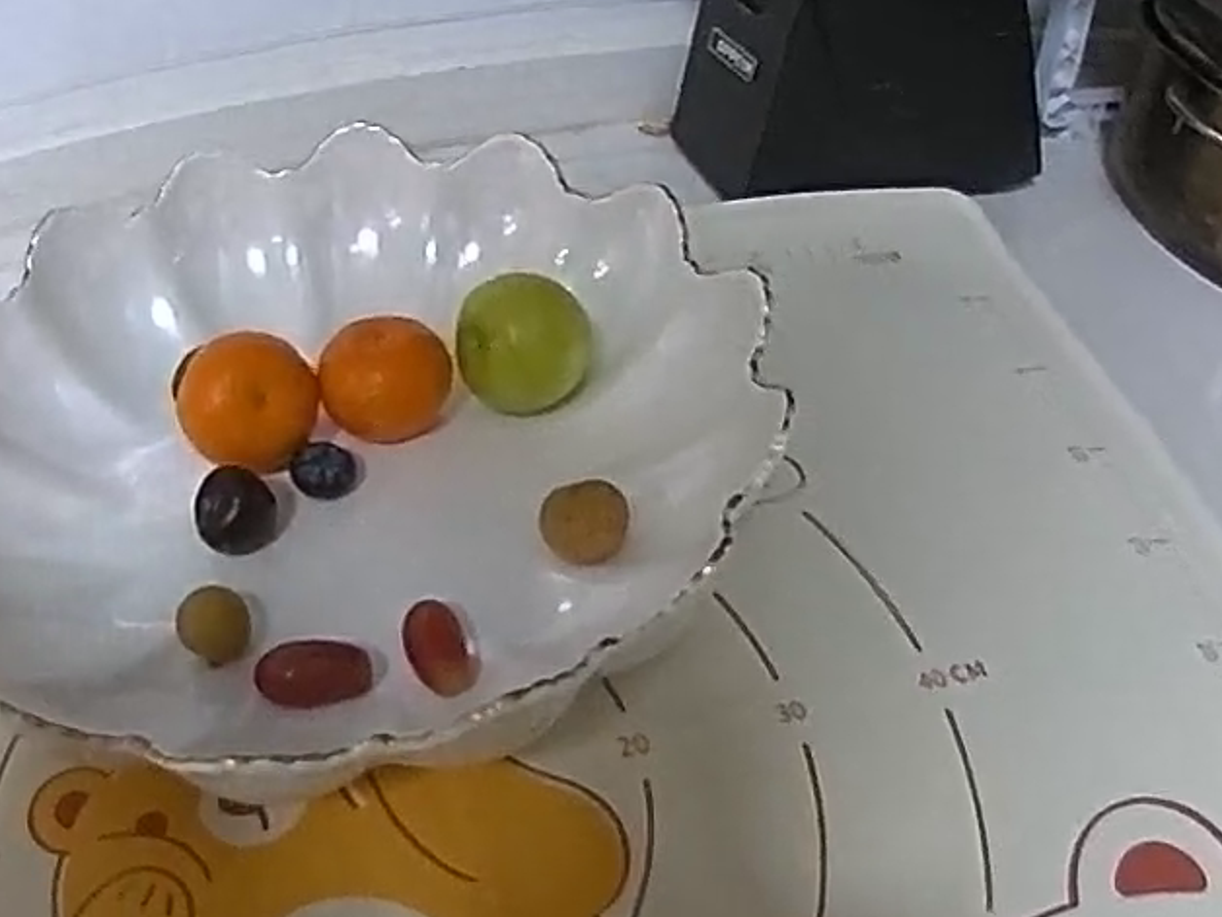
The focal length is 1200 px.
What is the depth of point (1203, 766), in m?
0.335
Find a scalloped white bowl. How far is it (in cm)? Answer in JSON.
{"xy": [37, 476], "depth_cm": 39.1}
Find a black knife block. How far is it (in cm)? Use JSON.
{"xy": [861, 53], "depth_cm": 45.3}
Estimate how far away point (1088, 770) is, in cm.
33.6
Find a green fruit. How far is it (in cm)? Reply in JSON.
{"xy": [524, 343], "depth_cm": 39.2}
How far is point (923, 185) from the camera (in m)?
0.518
